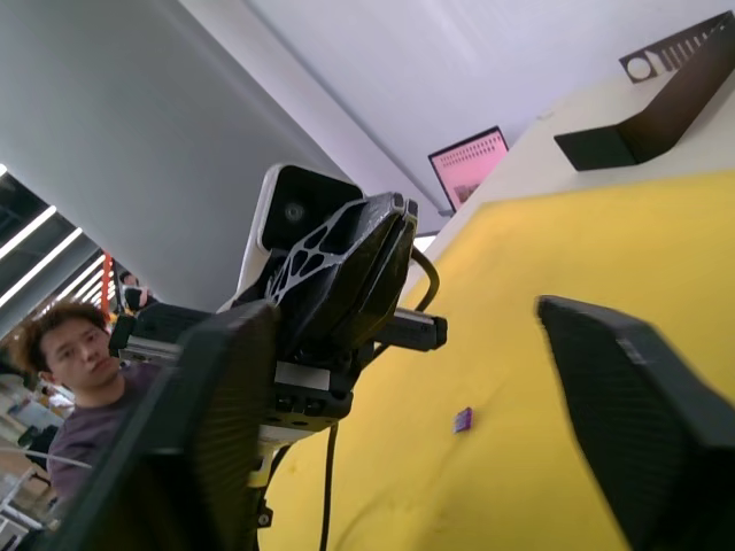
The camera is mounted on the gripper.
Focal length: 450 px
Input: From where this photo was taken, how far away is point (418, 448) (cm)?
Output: 36.2
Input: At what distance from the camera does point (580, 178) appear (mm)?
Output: 521
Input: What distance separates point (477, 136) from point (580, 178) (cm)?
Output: 53.7
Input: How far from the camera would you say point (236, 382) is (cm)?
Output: 7.8
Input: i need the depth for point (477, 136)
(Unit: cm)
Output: 101.8
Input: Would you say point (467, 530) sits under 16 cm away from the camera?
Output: no
